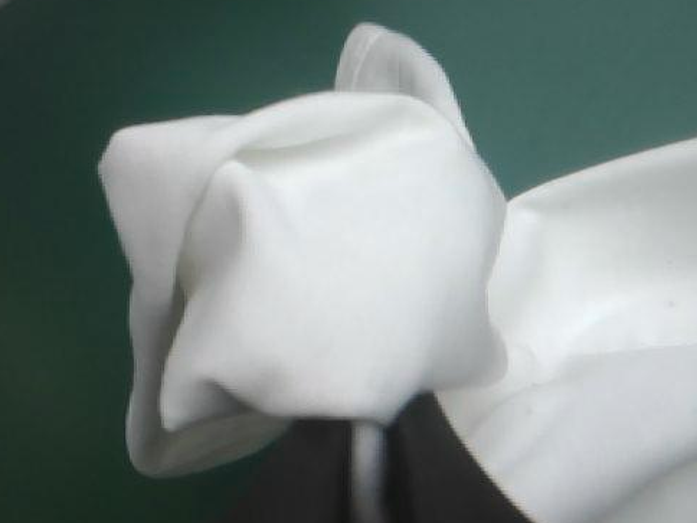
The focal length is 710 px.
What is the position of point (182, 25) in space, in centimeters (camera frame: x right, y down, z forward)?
(-10.4, -14.9, 45.0)

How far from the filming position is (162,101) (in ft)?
1.455

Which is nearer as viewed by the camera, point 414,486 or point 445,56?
point 414,486

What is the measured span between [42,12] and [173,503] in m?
0.321

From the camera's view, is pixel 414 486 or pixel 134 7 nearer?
pixel 414 486

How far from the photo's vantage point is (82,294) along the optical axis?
1.410ft

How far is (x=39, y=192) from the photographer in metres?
0.448

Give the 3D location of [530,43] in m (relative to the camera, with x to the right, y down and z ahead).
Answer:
(0.104, -0.125, 0.403)

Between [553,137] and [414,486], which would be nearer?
[414,486]

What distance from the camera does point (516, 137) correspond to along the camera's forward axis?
0.396 metres

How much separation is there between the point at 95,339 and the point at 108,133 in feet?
0.417

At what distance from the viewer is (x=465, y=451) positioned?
92mm

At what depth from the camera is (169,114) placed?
44.1 centimetres

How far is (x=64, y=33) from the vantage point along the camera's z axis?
46.5cm

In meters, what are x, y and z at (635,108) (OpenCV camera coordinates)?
(0.157, -0.084, 0.385)

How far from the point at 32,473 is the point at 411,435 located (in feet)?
1.250

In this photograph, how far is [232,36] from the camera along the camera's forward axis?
17.39 inches

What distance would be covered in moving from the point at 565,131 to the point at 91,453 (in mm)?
319

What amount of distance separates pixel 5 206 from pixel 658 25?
15.80 inches

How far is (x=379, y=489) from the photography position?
0.103m
